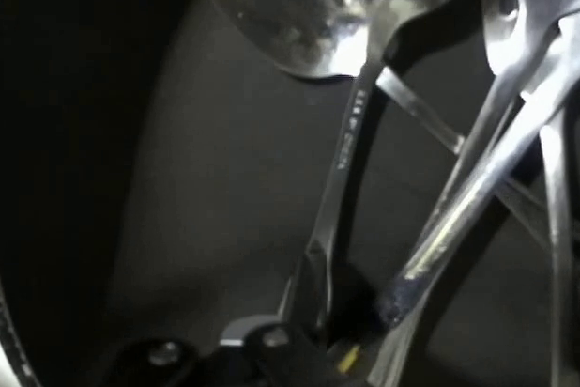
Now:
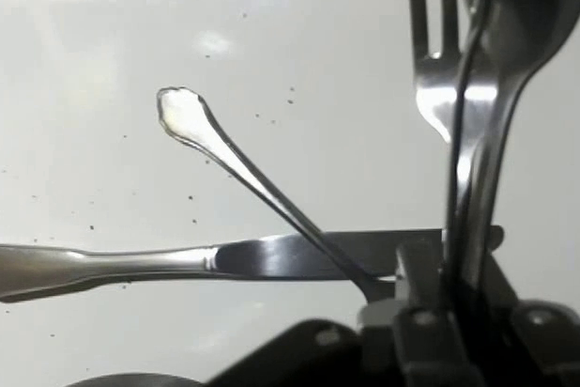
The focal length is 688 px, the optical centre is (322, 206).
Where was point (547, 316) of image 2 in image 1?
on the gripper
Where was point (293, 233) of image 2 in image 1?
out of view
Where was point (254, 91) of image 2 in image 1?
out of view
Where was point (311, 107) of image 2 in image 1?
out of view
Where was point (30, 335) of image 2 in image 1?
out of view
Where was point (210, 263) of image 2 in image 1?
out of view
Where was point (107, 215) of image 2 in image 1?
out of view
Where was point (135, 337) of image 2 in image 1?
out of view
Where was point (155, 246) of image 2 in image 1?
out of view
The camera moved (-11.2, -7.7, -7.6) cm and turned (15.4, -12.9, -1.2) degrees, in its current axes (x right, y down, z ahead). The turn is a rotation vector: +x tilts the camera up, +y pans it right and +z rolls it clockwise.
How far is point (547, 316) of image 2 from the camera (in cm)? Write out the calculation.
Same point in image 1: it moves with the camera, so can't triangulate
Depth by eye ≈ 12.9 cm
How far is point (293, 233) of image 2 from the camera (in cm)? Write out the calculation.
Same point in image 1: out of view, so can't triangulate
Depth by eye ≈ 27.2 cm
